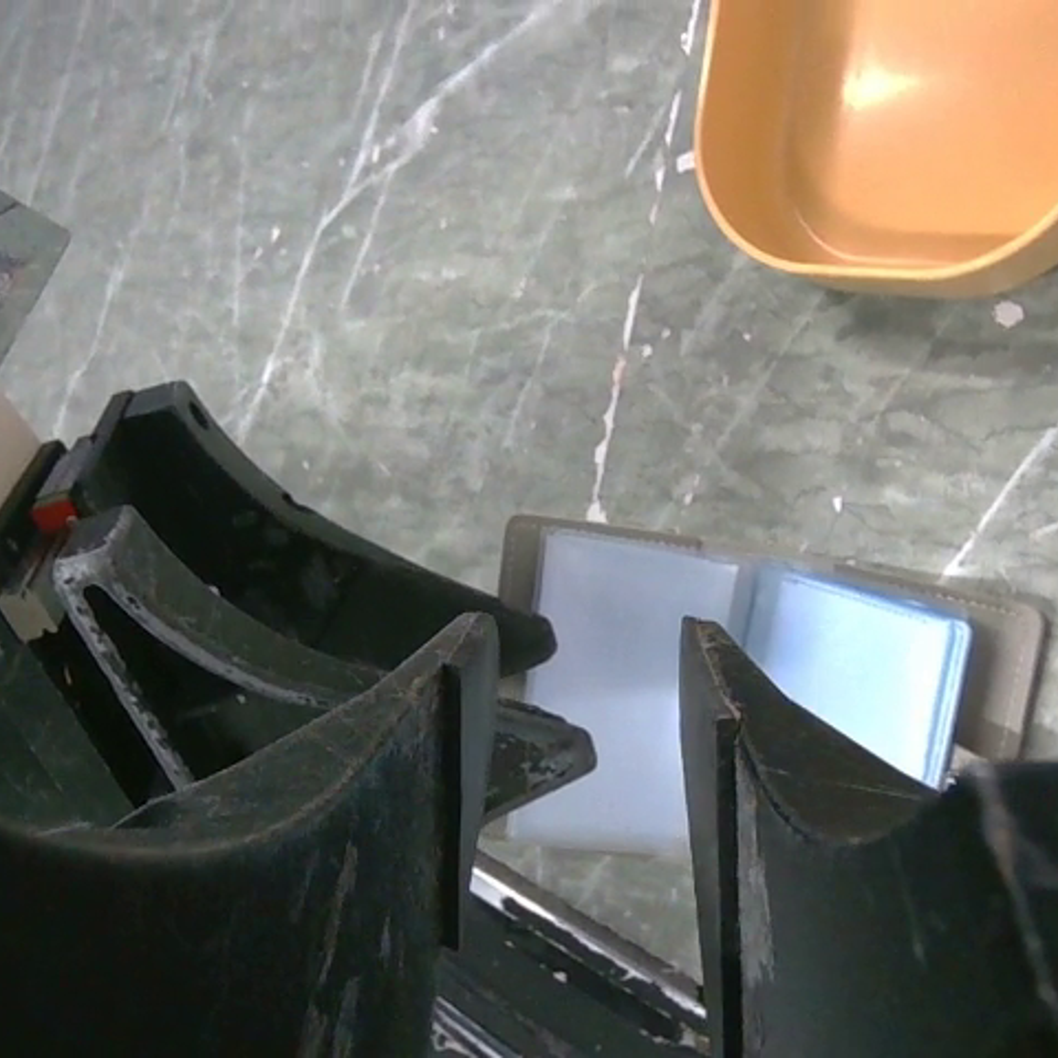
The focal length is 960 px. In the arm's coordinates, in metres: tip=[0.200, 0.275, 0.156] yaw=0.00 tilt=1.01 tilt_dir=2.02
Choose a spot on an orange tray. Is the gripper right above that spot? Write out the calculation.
Orange tray: at (913, 122)
Going straight down, the gripper lands at: (873, 594)
Error right in the image ≈ 0.008 m
Error up in the image ≈ 0.128 m
Image right, in the arm's axes = (cos(yaw), sin(yaw)) = (cos(0.00), sin(0.00)) = (1.000, 0.000)
Image up, in the arm's axes = (-sin(yaw), cos(yaw)) = (0.000, 1.000)
Move = error right × image right + error up × image up = 0.008 × (1.000, 0.000) + 0.128 × (0.000, 1.000) = (0.008, 0.128) m
Target = tip + move = (0.200, 0.275) + (0.008, 0.128) = (0.208, 0.403) m
Distance to move = √(0.008² + 0.128²) = 0.128 m
Lined up (within 0.02 m)? 0.128 ≥ 0.02, so no
